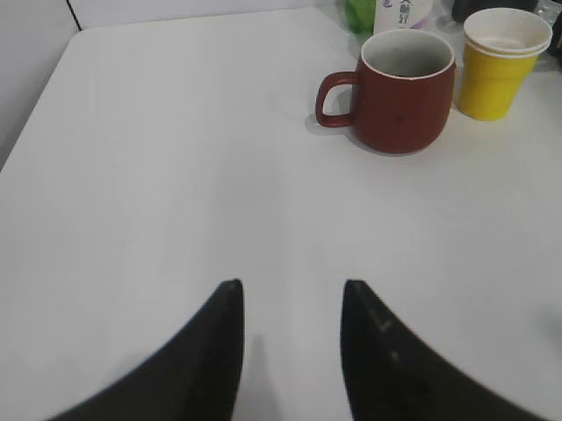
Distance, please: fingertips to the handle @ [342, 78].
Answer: 28.8 cm
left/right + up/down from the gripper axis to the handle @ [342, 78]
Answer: right by 4.9 cm; up by 3.4 cm
